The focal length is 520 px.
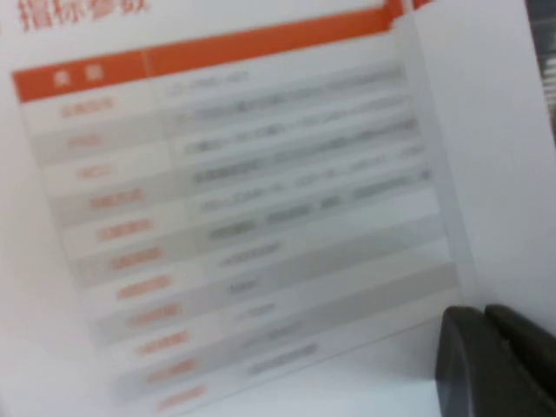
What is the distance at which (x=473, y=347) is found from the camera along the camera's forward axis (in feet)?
0.300

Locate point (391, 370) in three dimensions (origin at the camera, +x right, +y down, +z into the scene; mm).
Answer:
(26, 35, 119)

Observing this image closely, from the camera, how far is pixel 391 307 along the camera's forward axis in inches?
4.67

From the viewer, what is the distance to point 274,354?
0.111 m

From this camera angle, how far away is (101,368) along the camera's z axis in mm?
101

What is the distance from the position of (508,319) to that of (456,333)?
0.012 m

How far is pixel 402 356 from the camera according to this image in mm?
119

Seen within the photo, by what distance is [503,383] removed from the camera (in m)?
0.080

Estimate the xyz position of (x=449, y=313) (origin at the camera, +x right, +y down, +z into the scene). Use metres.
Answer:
(0.036, 0.020, 0.109)

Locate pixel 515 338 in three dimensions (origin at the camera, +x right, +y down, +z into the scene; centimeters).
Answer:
(4.3, 2.2, 9.5)

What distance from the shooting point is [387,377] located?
118 millimetres

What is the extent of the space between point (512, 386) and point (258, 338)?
4.9 cm

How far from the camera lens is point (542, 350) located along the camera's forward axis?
9.0 centimetres

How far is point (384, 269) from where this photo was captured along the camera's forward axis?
0.388 ft
